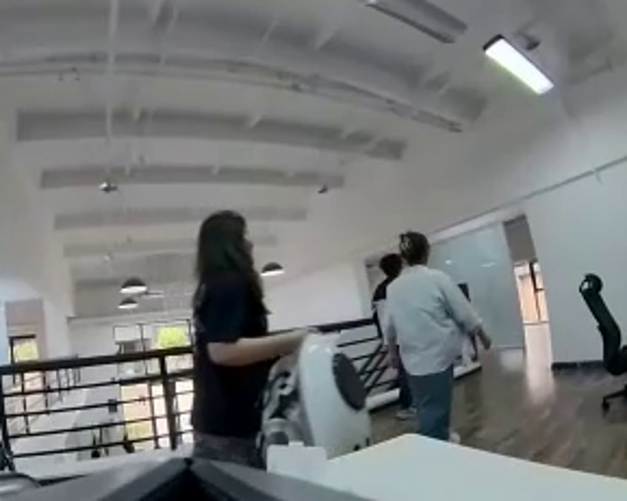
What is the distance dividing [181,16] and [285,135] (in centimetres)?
226.6

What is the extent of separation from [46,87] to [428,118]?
4.39m

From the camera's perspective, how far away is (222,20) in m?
2.39

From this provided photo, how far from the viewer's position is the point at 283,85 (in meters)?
3.10

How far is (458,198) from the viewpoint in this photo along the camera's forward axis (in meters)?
4.94

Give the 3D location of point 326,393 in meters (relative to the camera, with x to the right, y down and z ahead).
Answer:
(0.049, 0.366, 0.823)

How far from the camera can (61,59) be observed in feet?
6.27

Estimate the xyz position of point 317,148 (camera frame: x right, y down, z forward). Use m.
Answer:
(0.096, -1.423, 4.715)

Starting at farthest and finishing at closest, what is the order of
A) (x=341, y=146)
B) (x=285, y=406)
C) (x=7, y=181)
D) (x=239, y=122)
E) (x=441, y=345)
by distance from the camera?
(x=341, y=146)
(x=239, y=122)
(x=7, y=181)
(x=441, y=345)
(x=285, y=406)

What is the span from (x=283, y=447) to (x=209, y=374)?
0.65 meters

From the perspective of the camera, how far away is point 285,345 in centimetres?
97.7

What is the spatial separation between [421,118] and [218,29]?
109.79 inches

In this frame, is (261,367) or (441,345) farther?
(441,345)

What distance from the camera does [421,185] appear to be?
5.35 metres

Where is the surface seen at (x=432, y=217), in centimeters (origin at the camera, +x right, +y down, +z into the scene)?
(179.9, -49.9, 518.6)

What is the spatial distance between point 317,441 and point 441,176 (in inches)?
197.51

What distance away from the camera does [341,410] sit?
2.692 feet

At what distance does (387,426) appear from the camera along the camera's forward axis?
9.531 feet

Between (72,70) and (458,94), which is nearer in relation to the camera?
(72,70)

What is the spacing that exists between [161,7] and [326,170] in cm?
421.6

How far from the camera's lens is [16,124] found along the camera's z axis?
2.42 metres

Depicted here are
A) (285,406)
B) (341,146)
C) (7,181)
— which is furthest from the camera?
(341,146)

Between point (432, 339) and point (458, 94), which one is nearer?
point (432, 339)
